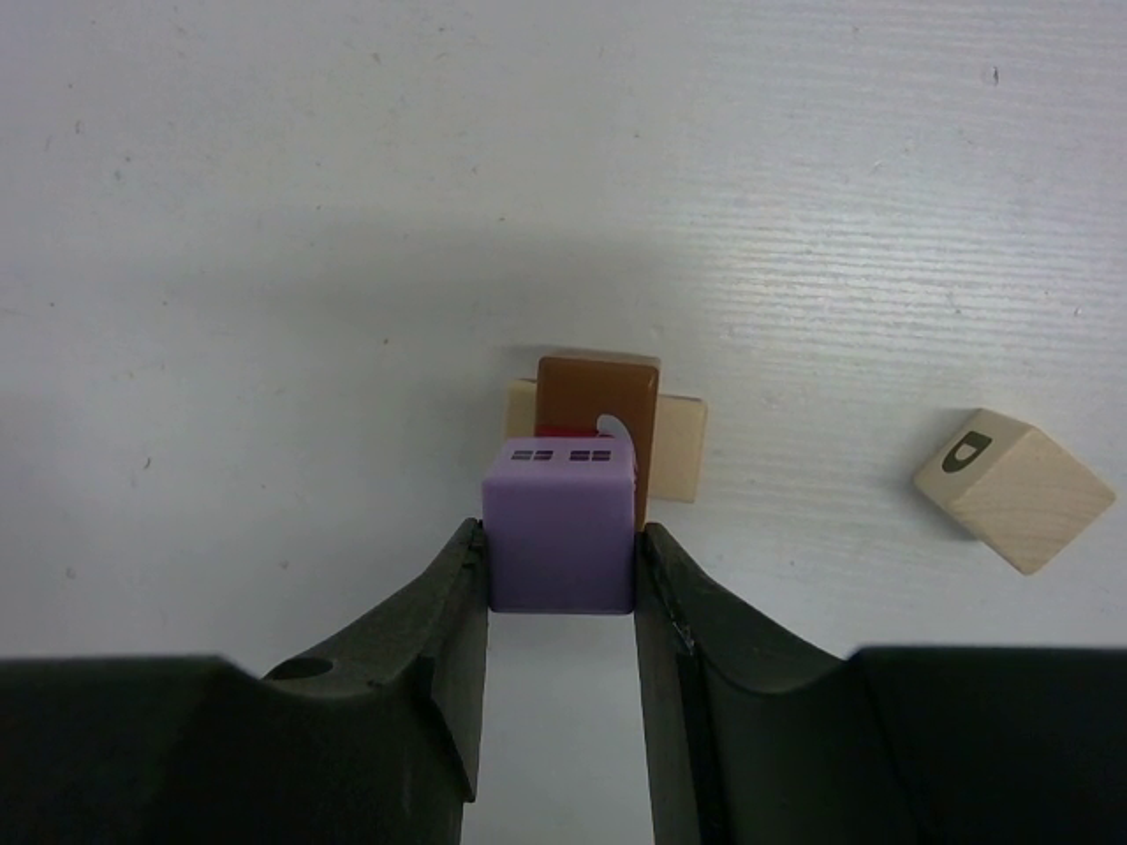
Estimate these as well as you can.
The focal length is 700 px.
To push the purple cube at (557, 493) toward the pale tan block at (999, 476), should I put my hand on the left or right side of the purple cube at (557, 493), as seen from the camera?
left
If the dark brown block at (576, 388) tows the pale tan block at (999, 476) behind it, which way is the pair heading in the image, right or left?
left
